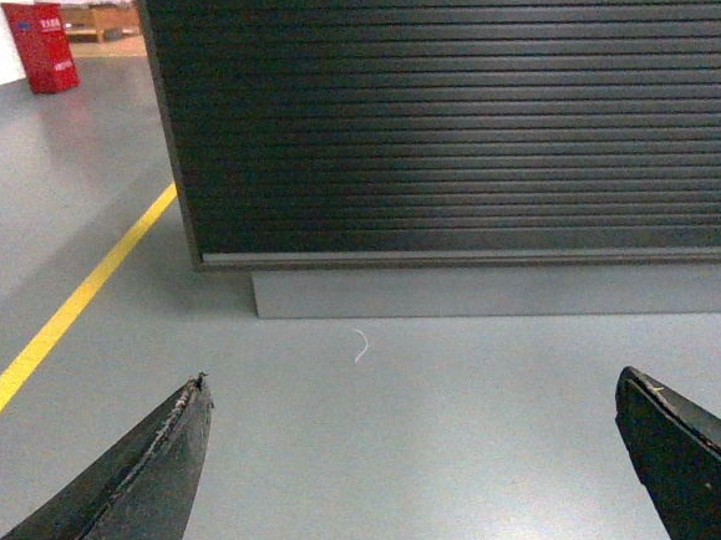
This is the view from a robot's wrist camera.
Report the depth value at the point at (626, 239).
93.5 centimeters
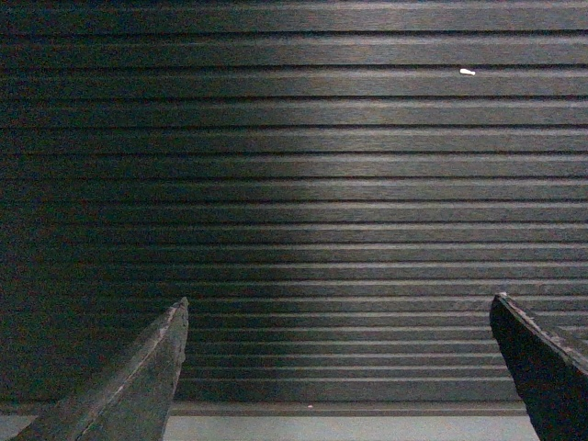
Report the depth value at the point at (197, 77).
27.6 centimeters
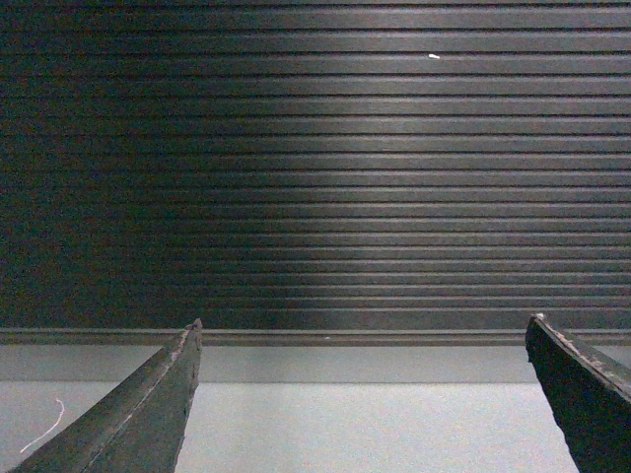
Report the depth value at the point at (54, 181).
51.1 centimeters
